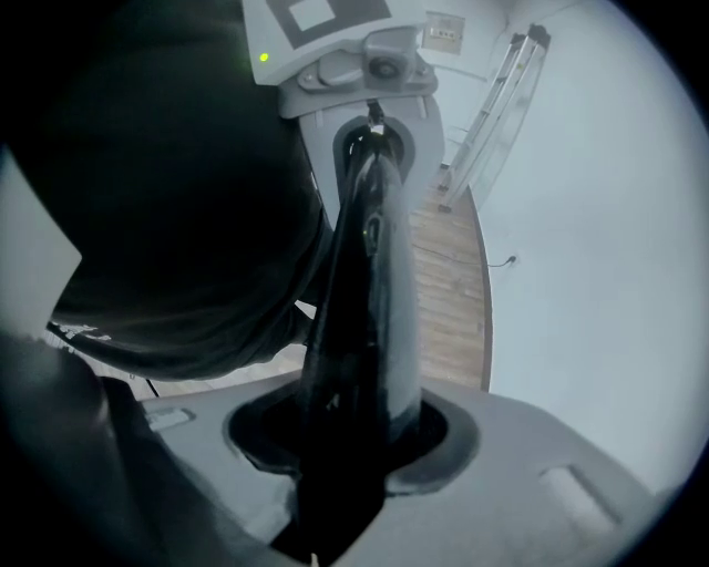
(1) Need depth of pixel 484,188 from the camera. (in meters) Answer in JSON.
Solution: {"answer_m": 1.461}
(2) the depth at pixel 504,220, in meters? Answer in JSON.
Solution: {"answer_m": 1.048}
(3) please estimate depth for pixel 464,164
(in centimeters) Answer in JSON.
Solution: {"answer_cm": 126.8}
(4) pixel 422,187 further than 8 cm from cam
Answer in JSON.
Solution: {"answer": true}
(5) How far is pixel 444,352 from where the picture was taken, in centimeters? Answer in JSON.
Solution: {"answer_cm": 97.9}
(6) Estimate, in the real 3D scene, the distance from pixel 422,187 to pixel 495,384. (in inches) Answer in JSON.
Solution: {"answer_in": 44.4}
